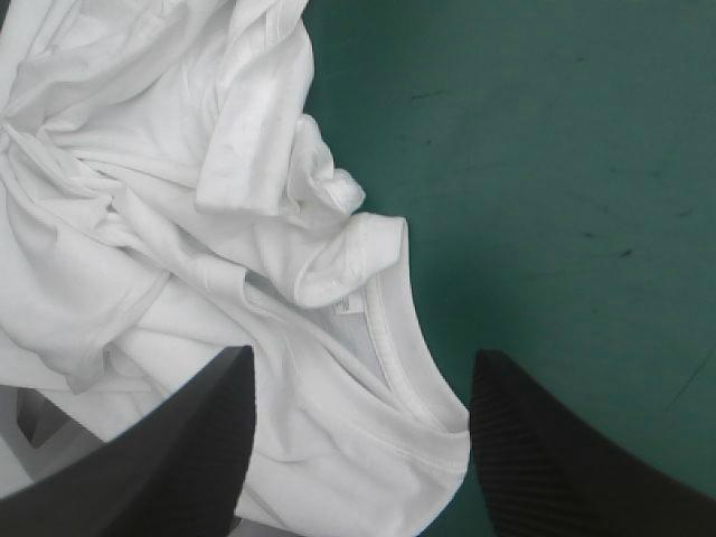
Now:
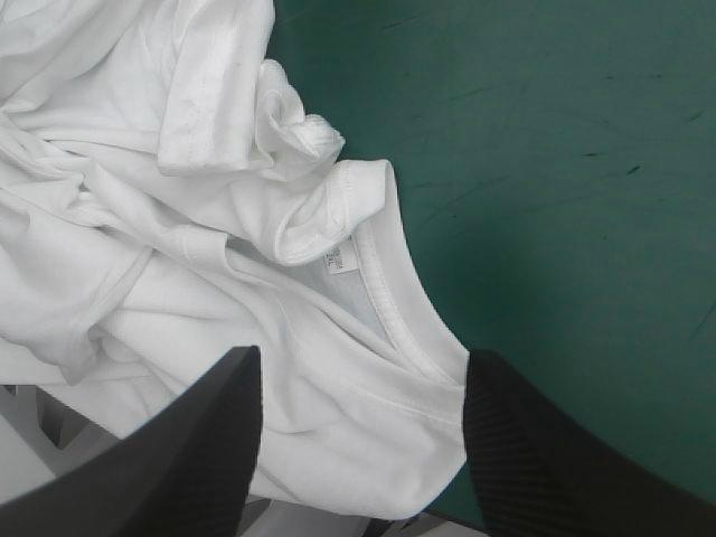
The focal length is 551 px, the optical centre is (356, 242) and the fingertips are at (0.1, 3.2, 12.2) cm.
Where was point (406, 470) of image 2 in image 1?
[391, 507]
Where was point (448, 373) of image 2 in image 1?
[439, 419]
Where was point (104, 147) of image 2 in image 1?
[137, 173]
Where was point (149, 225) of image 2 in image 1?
[173, 252]
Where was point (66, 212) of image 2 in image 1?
[94, 230]
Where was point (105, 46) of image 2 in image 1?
[149, 79]
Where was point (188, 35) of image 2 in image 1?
[234, 85]
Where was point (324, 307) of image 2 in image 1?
[329, 345]
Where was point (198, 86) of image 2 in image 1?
[238, 133]
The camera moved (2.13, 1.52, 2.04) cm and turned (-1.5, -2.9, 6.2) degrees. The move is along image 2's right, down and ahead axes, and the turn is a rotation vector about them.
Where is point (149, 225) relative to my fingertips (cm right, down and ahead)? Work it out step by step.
In image 1: (173, 252)
Lens distortion: small
With the camera's turn undone = (173, 252) rotated by (1.5, 2.9, -6.2) degrees = (205, 255)
Disparity in x = 205 - 149 = 56 px
Pixels from centre = 205 - 356 = -151 px
Depth = (focal length · move right - pixels from centre · move ahead) / disparity = (551 · 2.13 - (-151) · 2.04) / 56 = (1173.63 - (-308.04)) / 56 = 1481.67 / 56 = 26.5 cm
Right of the camera = (x - centre x) · depth / focal length = (149 - 356) · 26.5 / 551 = -10.0 cm
Down from the camera = (y - centre y) · depth / focal length = (225 - 242) · 26.5 / 551 = -0.8 cm
Offset = (right, down, depth) - fingertips = (-10.0, -0.8, 26.5) - (0.1, 3.2, 12.2) = (-10.1, -4.0, 14.3) cm
Between the fingers? no
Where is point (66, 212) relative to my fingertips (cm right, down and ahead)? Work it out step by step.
In image 1: (94, 230)
Lens distortion: small
With the camera's turn undone = (94, 230) rotated by (1.5, 2.9, -6.2) degrees = (127, 242)
Disparity in x = 127 - 66 = 61 px
Pixels from centre = 127 - 356 = -229 px
Depth = (focal length · move right - pixels from centre · move ahead) / disparity = (551 · 2.13 - (-229) · 2.04) / 61 = (1173.63 - (-467.16)) / 61 = 1640.79 / 61 = 26.9 cm
Right of the camera ≈ -14.0 cm
Down from the camera ≈ -1.5 cm
Offset = (right, down, depth) - fingertips = (-14.0, -1.5, 26.9) - (0.1, 3.2, 12.2) = (-14.1, -4.7, 14.7) cm
Between the fingers? no
